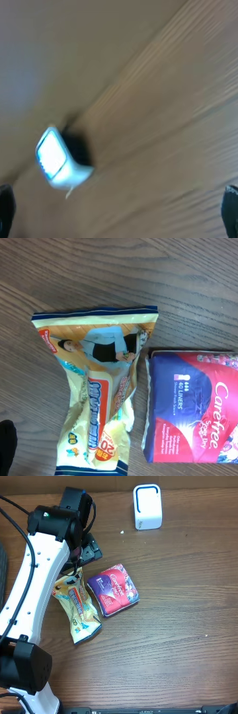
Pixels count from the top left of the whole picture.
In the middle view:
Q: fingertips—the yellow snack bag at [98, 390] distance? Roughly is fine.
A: 12 centimeters.
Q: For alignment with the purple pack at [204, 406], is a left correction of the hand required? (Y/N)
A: N.
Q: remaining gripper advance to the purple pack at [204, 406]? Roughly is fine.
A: 11 centimeters.
